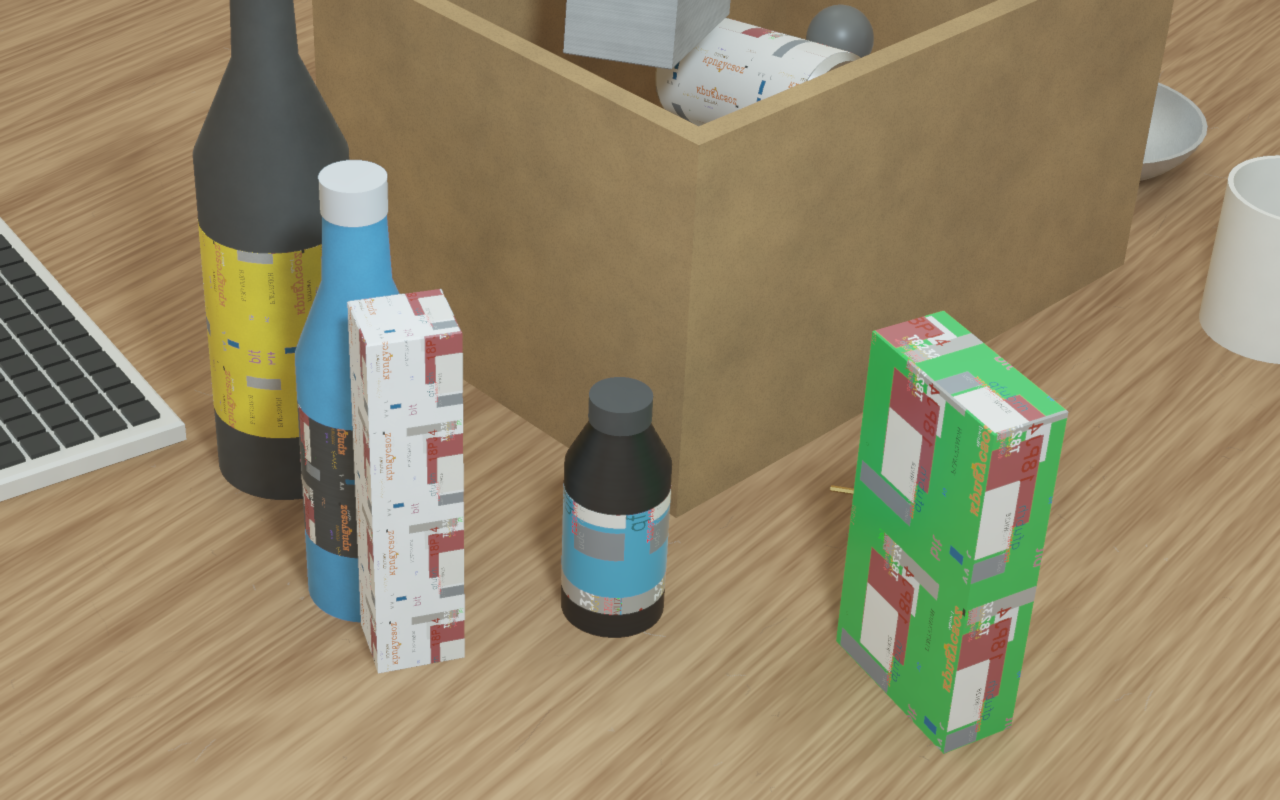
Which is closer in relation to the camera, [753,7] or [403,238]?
[403,238]

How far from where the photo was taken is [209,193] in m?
1.061

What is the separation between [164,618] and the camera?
1.070 meters

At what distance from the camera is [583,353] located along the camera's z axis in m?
1.158

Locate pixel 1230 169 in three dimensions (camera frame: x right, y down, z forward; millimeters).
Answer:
(404, -158, 1500)

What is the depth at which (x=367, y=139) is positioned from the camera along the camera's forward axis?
1231 millimetres

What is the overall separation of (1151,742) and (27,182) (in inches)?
31.74

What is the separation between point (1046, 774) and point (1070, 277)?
42.8cm

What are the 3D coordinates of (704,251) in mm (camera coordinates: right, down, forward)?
(31, -72, 1068)

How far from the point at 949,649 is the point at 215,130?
0.424m

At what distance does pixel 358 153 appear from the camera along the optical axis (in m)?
1.243

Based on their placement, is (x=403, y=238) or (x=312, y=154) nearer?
(x=312, y=154)

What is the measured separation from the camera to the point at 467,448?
47.12 inches

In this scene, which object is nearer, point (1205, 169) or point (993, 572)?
point (993, 572)

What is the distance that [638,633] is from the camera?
1.074 metres

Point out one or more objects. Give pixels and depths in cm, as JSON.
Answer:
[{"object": "bottle", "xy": [616, 514], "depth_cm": 102.8}]

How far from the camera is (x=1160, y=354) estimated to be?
1.303 m

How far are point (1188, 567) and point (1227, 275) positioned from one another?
0.766 feet
